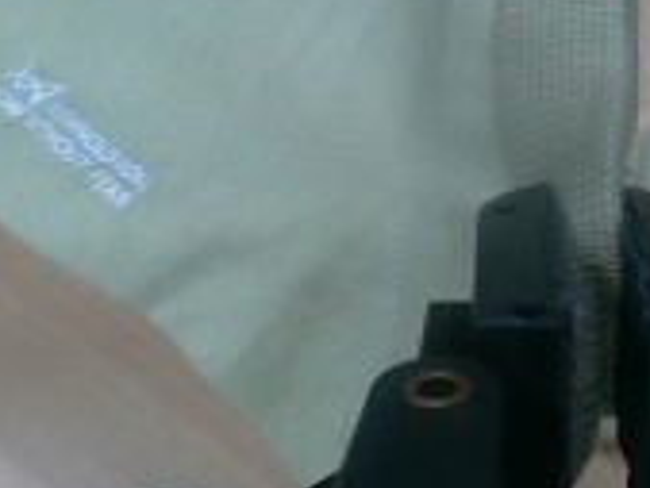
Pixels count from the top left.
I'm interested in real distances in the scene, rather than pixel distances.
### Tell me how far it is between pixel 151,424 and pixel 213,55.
roughly 0.140 meters

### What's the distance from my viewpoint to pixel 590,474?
roughly 0.220 meters

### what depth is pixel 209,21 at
roughly 0.135 meters

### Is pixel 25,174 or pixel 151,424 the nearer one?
pixel 25,174

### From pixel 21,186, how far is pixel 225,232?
roughly 0.034 meters

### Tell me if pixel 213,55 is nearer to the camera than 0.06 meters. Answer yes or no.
no

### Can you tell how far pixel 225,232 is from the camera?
roughly 0.115 meters

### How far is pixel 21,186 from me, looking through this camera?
roughly 0.130 meters

